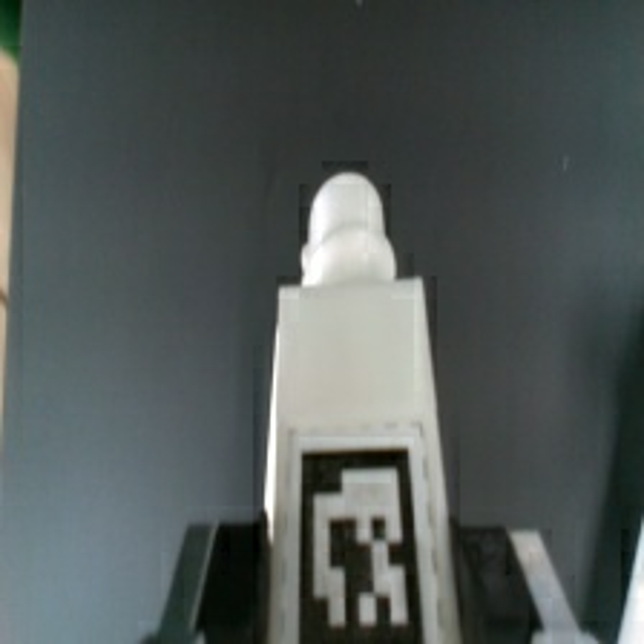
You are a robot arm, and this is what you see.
estimated depth of point 513,458 (metres): 0.24
point-to-point distance point 133,357–point 608,76 (metres): 0.27
point 521,403 ↔ point 553,263 distance (metres): 0.04
point 608,76 range from camera (metres): 0.24
sensor-to-point 133,357 distance (metres): 0.25
depth of point 61,613 (metres): 0.26
